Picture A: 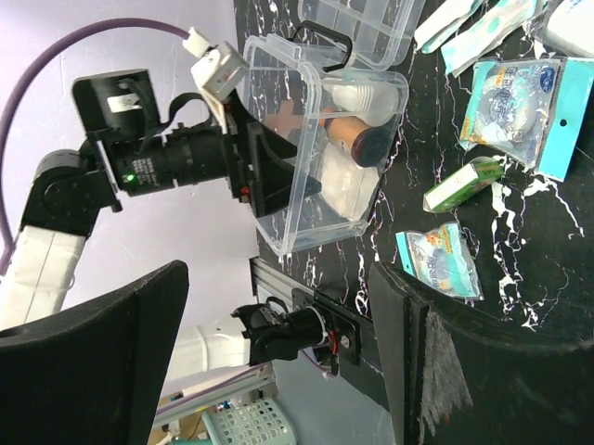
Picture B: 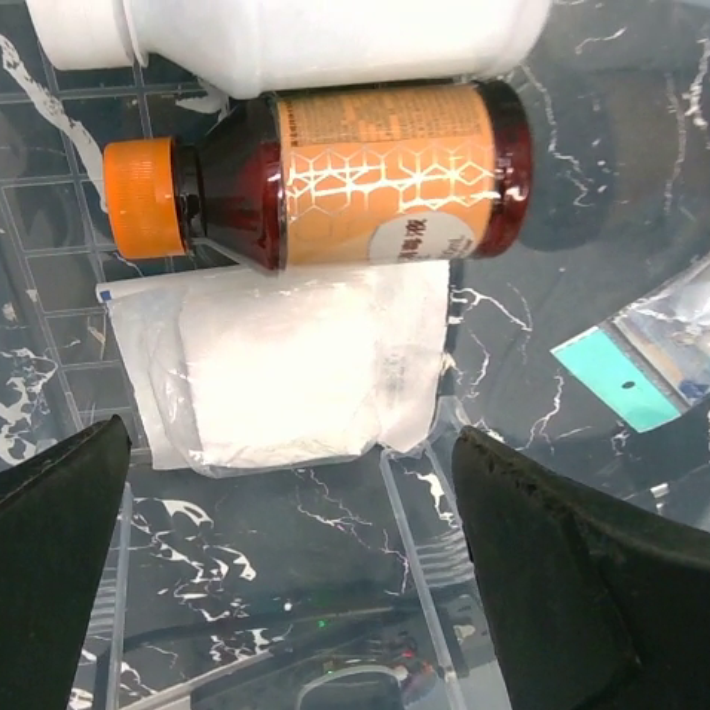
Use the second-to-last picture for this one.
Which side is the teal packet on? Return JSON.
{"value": "right"}
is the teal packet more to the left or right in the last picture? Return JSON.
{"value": "right"}
